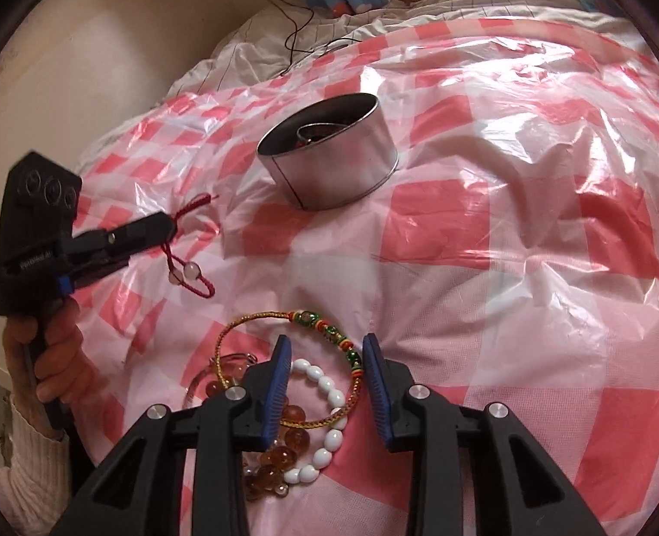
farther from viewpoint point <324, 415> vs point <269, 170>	point <269, 170>
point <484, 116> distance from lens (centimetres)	14.2
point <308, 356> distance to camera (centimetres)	13.4
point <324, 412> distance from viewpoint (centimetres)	11.0
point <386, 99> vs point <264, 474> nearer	point <264, 474>
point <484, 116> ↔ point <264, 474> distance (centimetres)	24.9
